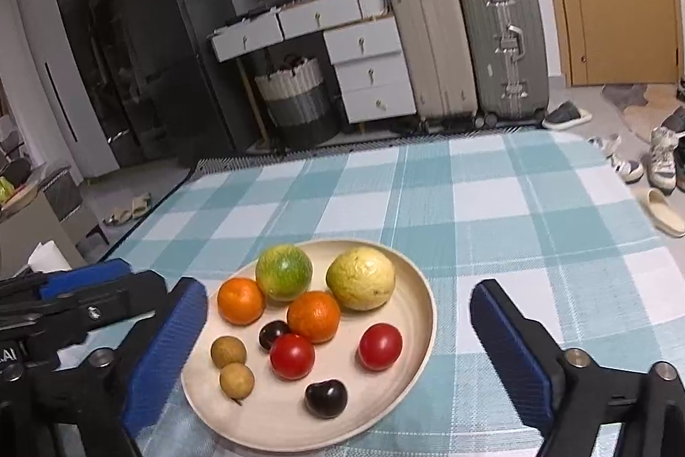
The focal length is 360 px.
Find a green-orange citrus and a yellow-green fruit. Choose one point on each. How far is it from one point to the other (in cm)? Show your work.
Green-orange citrus: pixel (283, 273), depth ≈ 28.6 cm
Yellow-green fruit: pixel (360, 279), depth ≈ 25.6 cm
Difference in the image plane ≈ 6.2 cm
Depth difference = 28.6 - 25.6 = 3.0 cm
Distance = sqrt(difference in the image plane^2 + depth difference^2) = sqrt(6.2^2 + 3.0^2) = 6.9 cm
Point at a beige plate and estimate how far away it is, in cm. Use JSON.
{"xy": [380, 392], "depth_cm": 20.6}
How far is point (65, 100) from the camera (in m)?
2.420
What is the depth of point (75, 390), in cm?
5.4
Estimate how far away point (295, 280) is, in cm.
28.8
